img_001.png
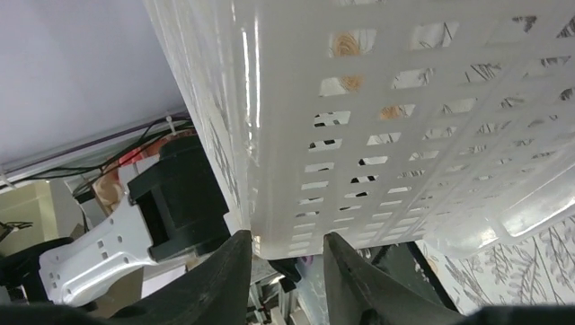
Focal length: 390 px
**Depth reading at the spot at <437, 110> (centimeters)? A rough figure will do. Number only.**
10

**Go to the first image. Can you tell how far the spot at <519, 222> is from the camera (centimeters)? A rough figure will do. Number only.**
16

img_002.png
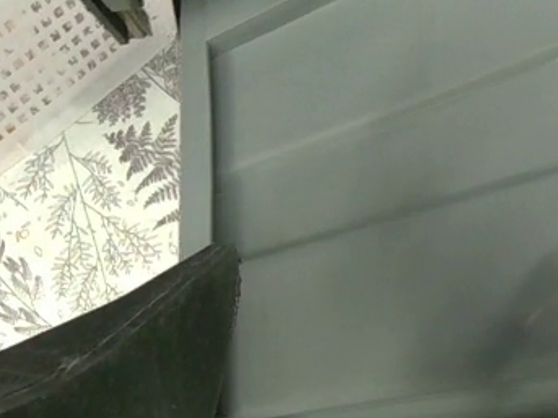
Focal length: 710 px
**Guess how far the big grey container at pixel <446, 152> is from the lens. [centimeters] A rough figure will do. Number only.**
19

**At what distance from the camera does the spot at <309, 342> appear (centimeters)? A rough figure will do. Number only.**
20

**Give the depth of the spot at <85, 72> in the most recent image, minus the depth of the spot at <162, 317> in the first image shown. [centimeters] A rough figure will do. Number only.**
49

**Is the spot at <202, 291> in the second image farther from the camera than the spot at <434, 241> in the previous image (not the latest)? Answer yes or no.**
no

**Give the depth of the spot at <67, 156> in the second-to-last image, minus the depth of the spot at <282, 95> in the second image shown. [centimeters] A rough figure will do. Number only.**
39

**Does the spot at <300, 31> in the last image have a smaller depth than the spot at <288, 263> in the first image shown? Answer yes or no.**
yes

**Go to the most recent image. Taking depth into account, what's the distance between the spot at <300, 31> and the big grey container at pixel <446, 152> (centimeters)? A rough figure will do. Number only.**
7

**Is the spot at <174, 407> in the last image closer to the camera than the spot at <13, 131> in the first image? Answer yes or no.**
yes

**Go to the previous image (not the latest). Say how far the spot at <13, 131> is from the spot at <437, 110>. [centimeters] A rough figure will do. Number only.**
63

